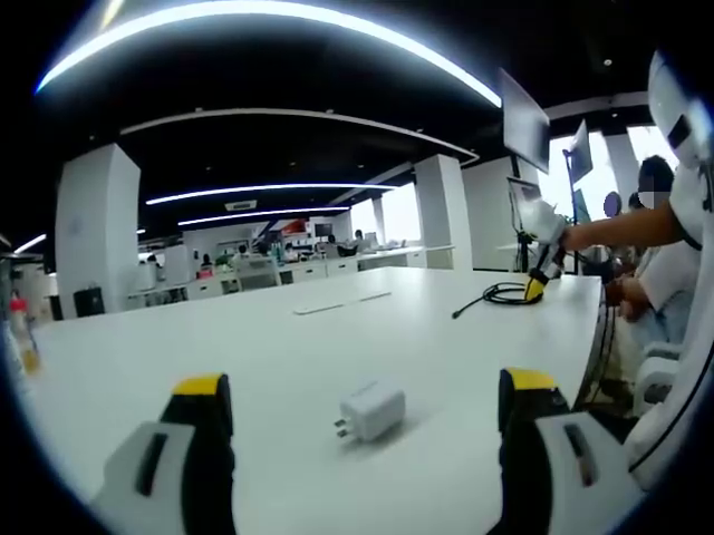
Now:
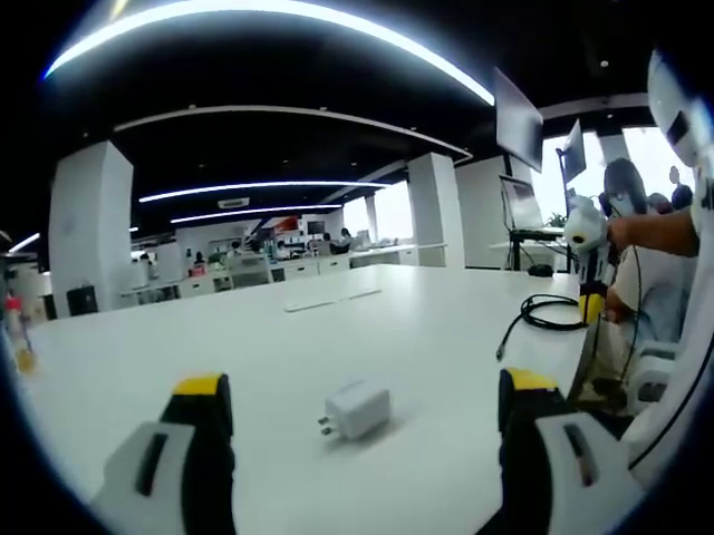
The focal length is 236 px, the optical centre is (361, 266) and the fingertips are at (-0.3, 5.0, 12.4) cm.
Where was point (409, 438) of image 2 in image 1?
[422, 439]
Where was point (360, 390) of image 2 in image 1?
[375, 392]
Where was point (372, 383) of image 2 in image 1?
[386, 384]
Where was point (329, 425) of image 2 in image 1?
[345, 427]
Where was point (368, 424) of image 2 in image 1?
[383, 425]
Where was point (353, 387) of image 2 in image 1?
[368, 389]
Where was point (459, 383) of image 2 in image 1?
[470, 385]
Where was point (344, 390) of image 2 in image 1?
[359, 392]
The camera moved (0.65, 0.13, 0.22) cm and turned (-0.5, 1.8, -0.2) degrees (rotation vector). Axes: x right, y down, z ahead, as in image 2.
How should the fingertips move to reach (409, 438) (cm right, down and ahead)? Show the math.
Match in image 1: (422, 439)
Lens distortion: too large to triangulate
Depth by eye ≈ 15.0 cm
Right of the camera ≈ 3.9 cm
Down from the camera ≈ 14.0 cm
From the fingertips = (right, down, depth) - fingertips = (3.9, 14.0, 15.0) - (-0.3, 5.0, 12.4) = (4.2, 9.0, 2.6) cm
Is that point where the fingertips would close? no
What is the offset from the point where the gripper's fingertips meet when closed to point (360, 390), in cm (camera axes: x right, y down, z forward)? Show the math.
Match in image 1: (375, 392)
Lens distortion: small
With the camera's turn undone = (375, 392) rotated by (0.5, -1.8, 0.2) degrees = (367, 389)
Disparity in x = 367 - 360 = 7 px, too small to triangulate
Depth by eye ≈ 17.2 cm
Right of the camera ≈ -0.1 cm
Down from the camera ≈ 10.1 cm
From the fingertips = (right, down, depth) - fingertips = (-0.1, 10.1, 17.2) - (-0.3, 5.0, 12.4) = (0.2, 5.1, 4.8) cm
Is that point where the fingertips would close? no
